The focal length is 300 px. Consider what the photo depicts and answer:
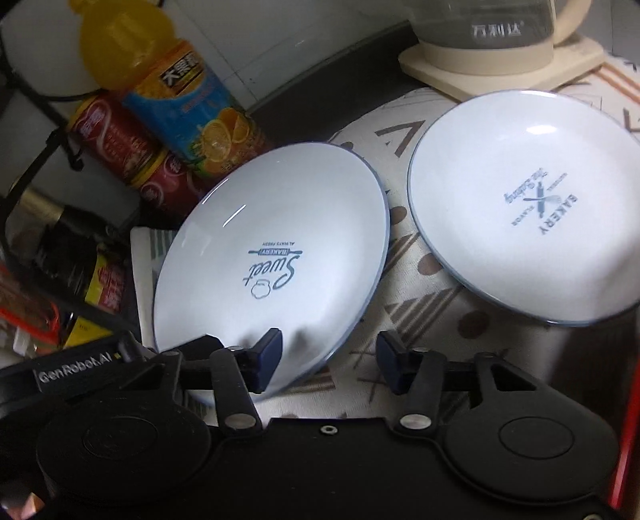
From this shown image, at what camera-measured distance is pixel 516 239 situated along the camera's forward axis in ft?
0.496

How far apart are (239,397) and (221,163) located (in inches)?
9.27

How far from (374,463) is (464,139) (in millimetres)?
197

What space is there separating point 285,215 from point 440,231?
12.8 centimetres

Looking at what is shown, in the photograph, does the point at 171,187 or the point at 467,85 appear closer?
the point at 467,85

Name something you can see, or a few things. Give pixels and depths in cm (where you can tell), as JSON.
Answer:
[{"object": "glass kettle", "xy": [500, 40]}, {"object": "orange juice bottle", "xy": [172, 92], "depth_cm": 18.5}, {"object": "patterned cloth", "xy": [419, 300], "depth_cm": 16.4}]

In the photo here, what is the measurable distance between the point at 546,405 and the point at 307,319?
0.151m

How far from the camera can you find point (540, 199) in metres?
0.152

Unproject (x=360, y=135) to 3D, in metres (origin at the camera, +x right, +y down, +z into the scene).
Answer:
(0.028, -0.117, 0.252)

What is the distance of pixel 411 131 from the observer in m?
0.227

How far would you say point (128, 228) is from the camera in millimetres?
284

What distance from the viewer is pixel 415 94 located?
0.812 ft

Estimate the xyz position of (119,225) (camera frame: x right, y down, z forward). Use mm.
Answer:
(-247, -46, 286)

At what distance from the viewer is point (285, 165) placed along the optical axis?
0.232 m

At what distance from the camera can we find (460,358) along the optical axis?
0.452 feet

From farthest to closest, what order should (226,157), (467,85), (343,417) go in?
(226,157), (467,85), (343,417)

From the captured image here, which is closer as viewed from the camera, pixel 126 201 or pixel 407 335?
pixel 407 335

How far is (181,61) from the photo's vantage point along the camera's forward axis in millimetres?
177
